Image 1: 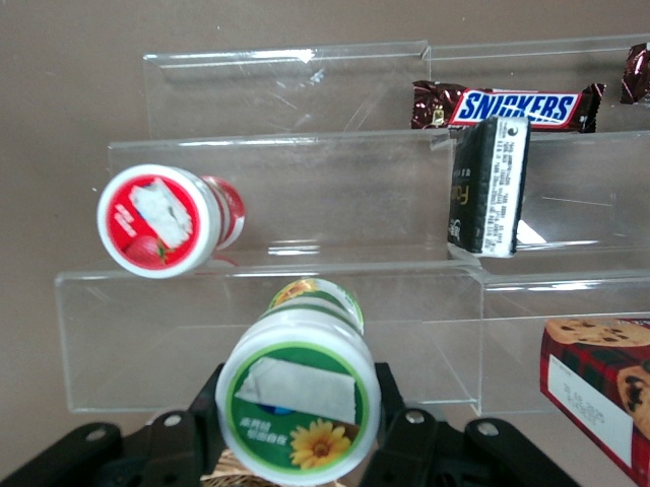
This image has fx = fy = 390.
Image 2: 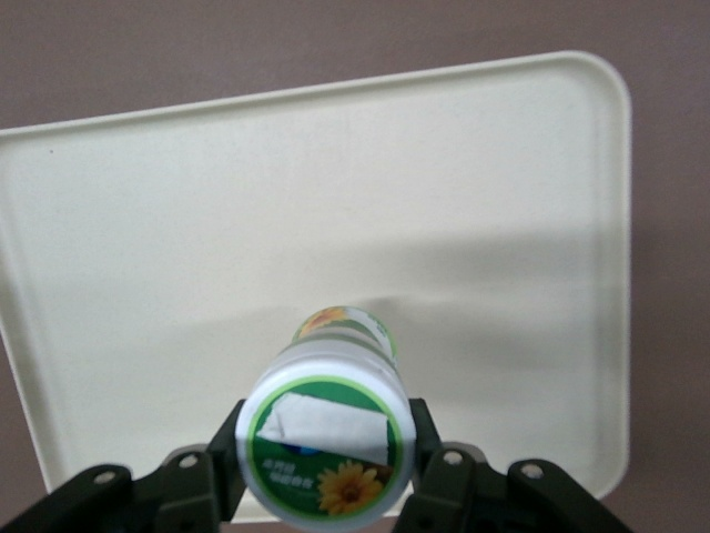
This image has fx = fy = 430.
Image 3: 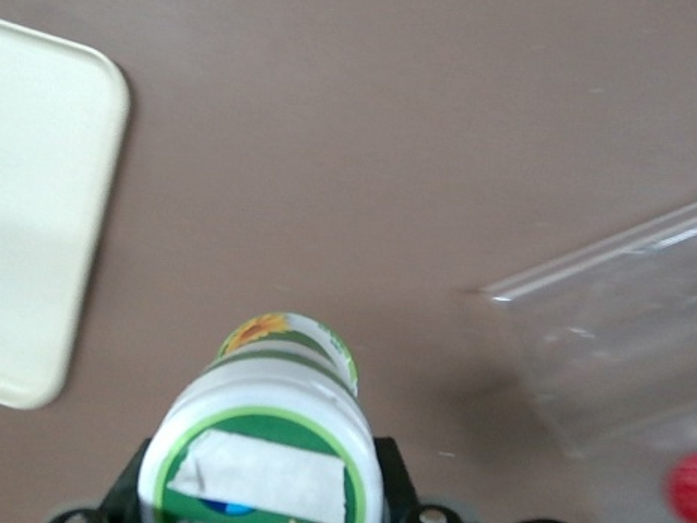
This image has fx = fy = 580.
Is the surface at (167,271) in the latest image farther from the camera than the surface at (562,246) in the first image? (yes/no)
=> yes
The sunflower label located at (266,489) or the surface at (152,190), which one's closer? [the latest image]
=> sunflower label located at (266,489)
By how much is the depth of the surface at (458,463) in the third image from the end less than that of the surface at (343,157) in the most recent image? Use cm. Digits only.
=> 30.4
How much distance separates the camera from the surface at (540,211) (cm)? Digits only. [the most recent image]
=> 40.9
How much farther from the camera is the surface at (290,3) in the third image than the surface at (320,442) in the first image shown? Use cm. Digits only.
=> 25.8
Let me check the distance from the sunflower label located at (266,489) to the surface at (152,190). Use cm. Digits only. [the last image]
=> 32.0
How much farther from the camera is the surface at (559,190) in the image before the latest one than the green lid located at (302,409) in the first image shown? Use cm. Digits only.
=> 12.2
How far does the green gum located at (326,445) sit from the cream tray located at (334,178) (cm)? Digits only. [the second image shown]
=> 16.6
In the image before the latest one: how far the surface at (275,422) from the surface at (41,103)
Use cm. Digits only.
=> 25.6
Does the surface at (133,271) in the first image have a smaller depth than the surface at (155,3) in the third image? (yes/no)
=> yes
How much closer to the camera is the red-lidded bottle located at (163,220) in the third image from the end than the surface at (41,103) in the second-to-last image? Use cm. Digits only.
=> 7.0
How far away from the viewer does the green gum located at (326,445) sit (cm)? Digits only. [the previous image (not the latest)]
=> 12.0
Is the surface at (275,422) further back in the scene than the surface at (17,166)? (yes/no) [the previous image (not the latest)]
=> no
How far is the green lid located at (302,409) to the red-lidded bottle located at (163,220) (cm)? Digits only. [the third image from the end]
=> 11.2
